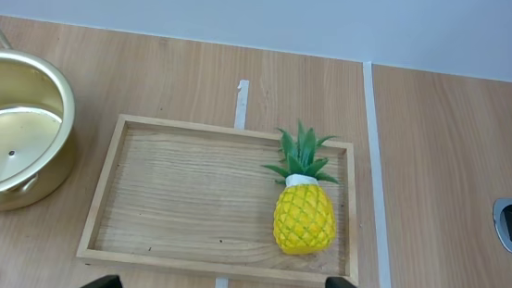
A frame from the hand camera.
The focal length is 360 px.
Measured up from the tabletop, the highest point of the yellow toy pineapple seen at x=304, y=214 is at 6.8 cm.
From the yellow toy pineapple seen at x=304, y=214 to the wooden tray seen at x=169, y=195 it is 14.4 cm.
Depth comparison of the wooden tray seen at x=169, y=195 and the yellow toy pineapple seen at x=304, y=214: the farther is the wooden tray.
